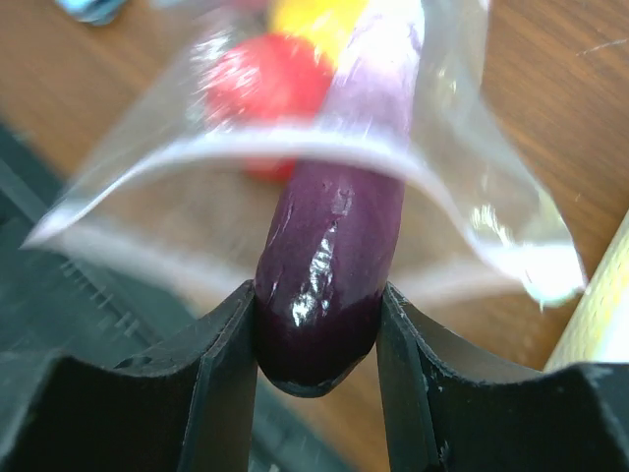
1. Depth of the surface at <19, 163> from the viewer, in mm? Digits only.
274
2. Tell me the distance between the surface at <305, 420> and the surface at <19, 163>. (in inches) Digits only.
10.6
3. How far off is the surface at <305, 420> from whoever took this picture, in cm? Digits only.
25.0
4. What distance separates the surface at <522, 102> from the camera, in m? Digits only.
0.271
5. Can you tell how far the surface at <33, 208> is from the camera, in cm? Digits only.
26.9
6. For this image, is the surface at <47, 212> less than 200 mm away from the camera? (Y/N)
N.
